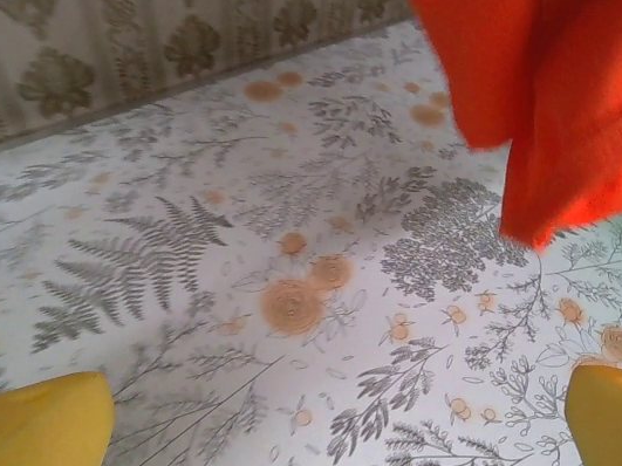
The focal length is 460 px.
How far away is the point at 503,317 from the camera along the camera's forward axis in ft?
1.093

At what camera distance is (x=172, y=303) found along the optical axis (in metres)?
0.318

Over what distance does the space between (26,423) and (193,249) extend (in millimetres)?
280

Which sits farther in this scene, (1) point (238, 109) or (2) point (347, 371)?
(1) point (238, 109)

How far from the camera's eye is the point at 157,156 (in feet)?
1.354

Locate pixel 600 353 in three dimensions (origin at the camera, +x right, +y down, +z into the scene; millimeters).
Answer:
(209, 87, 321)

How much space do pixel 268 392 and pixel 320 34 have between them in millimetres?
486

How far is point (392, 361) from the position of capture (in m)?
0.304

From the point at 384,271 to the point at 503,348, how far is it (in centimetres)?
10.0

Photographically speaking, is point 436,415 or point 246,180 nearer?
point 436,415

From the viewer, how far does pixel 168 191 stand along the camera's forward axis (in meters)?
0.386

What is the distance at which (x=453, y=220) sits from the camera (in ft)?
1.288

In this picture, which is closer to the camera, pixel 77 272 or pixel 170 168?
pixel 77 272

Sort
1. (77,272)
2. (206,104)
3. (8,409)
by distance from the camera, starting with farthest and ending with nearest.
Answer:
(206,104)
(77,272)
(8,409)

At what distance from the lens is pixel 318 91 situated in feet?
1.648

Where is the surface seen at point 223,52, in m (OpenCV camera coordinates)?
(-0.101, -0.209, 0.524)

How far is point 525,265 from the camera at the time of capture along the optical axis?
0.368 metres

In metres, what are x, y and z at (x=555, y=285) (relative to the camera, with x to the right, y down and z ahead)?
(0.196, 0.042, 0.357)

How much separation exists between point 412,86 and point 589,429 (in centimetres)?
49.6

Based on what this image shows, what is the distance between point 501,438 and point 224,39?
0.471 metres

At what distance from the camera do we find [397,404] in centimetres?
28.5

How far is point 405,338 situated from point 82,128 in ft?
1.132

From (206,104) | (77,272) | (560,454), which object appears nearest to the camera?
(560,454)
